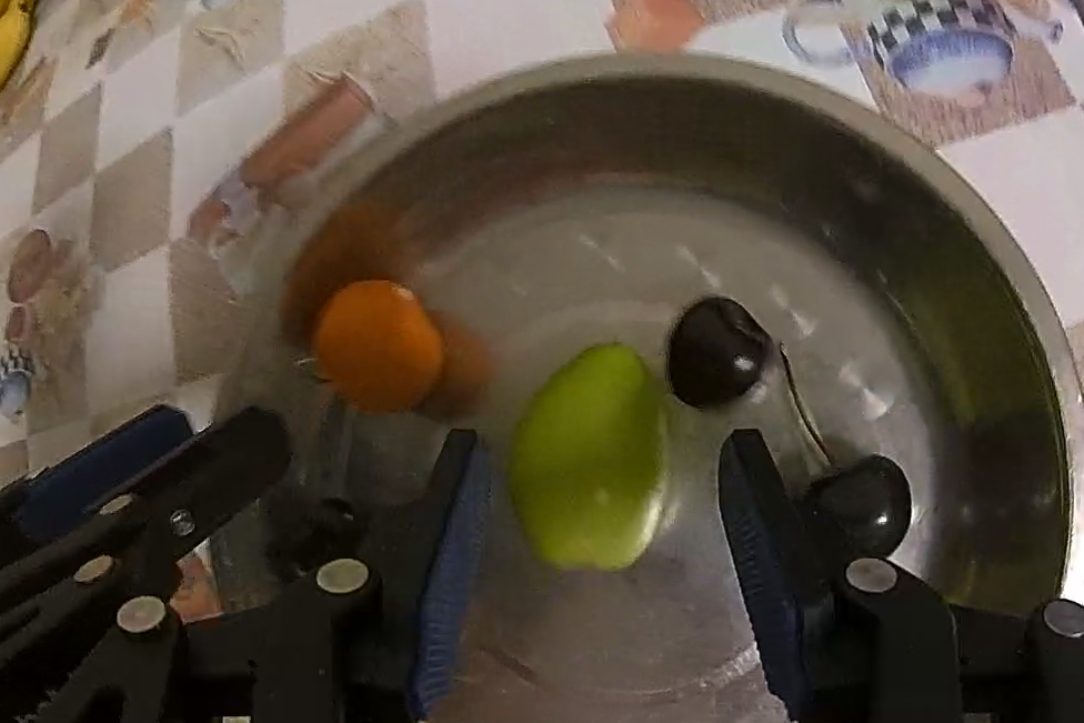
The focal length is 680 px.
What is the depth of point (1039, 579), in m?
0.121
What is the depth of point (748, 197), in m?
0.184
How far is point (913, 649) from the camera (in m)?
0.061
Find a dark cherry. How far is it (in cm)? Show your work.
Pixel: (720, 350)
Endpoints: (673, 395), (752, 316)
Apparent size = sqrt((752 - 673)**2 + (395 - 316)**2) = 112 px
Physical size ~ 2.8 cm
Depth = focal length * physical size / apparent size = 680 * 2.8 / 112 = 17.0 cm
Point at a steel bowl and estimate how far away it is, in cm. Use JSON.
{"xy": [992, 222], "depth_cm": 14.0}
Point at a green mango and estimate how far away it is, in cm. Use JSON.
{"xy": [592, 472], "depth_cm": 15.5}
